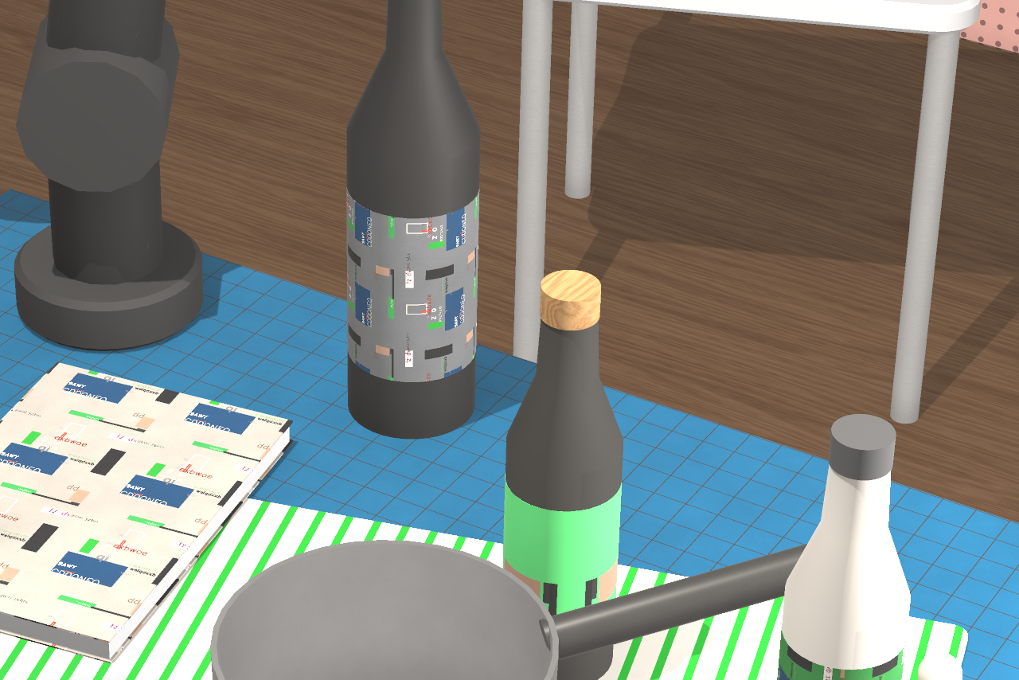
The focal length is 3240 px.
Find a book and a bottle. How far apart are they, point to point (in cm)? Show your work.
Book: pixel (115, 501), depth ≈ 181.1 cm
Bottle: pixel (566, 467), depth ≈ 162.7 cm
Difference in the image plane ≈ 25.1 cm
Depth difference = 181.1 - 162.7 = 18.4 cm
Distance = sqrt(difference in the image plane^2 + depth difference^2) = sqrt(25.1^2 + 18.4^2) = 31.1 cm
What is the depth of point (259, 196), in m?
3.557
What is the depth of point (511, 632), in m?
1.640
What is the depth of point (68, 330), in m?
1.964
